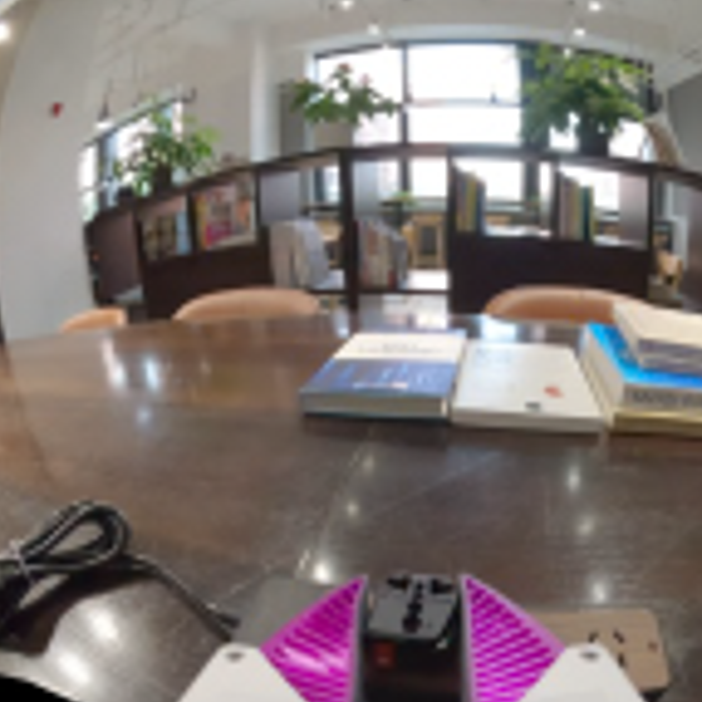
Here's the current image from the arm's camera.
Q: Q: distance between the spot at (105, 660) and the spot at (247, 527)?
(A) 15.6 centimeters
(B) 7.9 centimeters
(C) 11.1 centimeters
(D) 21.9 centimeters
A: (A) 15.6 centimeters
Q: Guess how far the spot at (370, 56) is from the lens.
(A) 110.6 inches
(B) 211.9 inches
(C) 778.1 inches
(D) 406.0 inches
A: (B) 211.9 inches
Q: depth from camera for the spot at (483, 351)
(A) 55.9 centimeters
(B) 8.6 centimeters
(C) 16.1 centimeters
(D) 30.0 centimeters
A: (A) 55.9 centimeters
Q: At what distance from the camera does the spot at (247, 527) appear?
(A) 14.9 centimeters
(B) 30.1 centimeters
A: (B) 30.1 centimeters
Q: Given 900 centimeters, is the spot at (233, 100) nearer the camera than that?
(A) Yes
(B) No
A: (A) Yes
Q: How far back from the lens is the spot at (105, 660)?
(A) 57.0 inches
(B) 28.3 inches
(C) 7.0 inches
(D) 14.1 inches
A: (C) 7.0 inches
